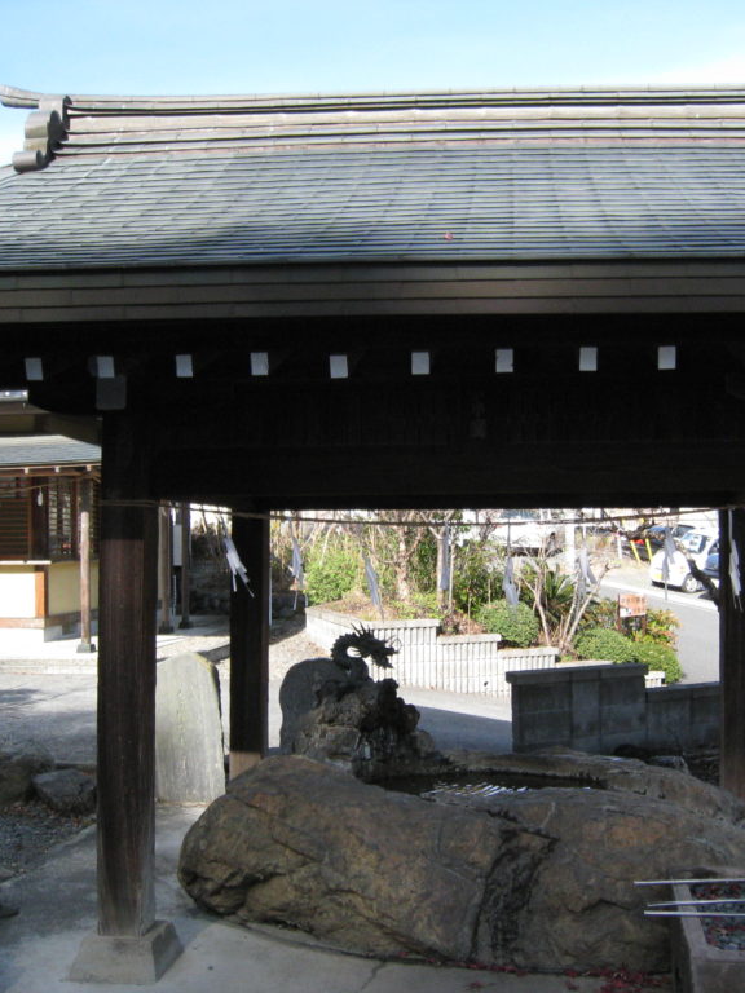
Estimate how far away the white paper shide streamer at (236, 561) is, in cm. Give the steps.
Edges: (225, 533), (253, 595)
Physical span ≈ 41.6 cm
Span in pixels = √((253 − 225)² + (595 − 533)²) = 68 px
Focal length ≈ 1000 px
Distance from the camera = focal length × physical span ÷ span in pixels = 1000 × 41.6 ÷ 68 = 611.8 cm
